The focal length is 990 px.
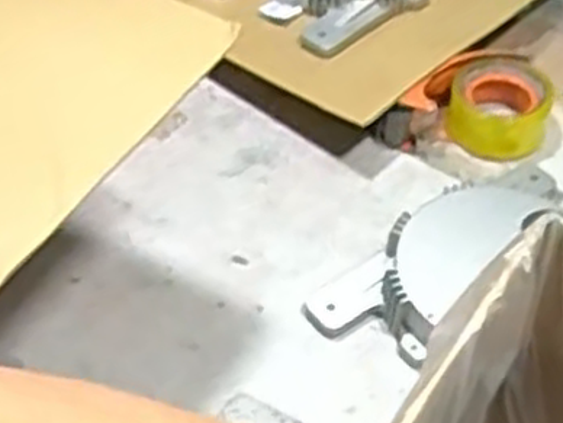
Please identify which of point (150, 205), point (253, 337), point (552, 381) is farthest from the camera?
point (150, 205)

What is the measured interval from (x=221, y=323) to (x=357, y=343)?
0.112 metres

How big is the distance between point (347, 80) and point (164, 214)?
206mm

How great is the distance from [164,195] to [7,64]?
0.289 metres

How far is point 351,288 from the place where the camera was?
2.695 ft

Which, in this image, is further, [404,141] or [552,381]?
[404,141]

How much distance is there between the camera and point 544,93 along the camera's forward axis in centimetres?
95.4

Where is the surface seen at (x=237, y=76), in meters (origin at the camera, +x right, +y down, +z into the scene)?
(-0.043, -0.130, 0.962)

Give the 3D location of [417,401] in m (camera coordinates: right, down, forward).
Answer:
(0.060, 0.083, 0.433)

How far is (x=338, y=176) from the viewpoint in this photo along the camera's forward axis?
0.917 metres

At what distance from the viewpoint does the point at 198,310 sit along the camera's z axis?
0.814 m

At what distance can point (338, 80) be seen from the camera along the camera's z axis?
0.914m

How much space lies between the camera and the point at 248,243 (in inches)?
33.83

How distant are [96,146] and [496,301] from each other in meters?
0.255

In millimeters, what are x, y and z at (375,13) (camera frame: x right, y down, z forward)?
(93, -196, 989)

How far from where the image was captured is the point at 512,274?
482mm

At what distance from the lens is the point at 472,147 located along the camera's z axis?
946 millimetres

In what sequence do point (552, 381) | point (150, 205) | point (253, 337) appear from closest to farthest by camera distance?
point (552, 381), point (253, 337), point (150, 205)

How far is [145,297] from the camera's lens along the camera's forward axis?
82.1cm

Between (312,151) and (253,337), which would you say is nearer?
(253,337)

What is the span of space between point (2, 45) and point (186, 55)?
0.121m

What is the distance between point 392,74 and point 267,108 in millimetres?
132
